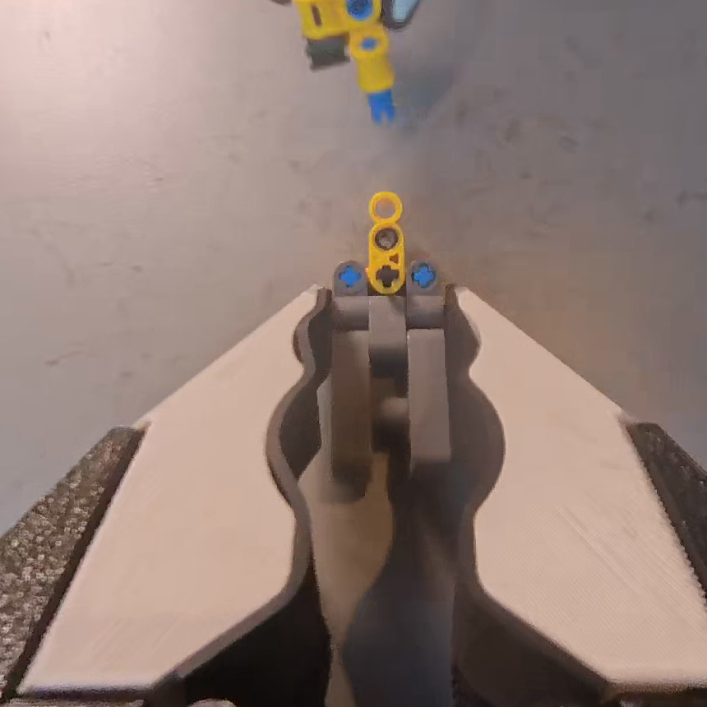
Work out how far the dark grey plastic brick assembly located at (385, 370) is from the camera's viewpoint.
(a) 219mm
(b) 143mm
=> b
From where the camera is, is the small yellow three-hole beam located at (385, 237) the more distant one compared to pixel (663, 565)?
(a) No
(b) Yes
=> b
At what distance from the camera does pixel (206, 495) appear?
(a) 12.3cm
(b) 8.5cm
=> b
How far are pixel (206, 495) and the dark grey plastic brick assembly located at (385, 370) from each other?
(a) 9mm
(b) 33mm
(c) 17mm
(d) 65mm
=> d
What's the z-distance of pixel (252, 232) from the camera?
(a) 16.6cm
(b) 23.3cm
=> a
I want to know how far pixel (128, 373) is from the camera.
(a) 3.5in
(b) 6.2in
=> b
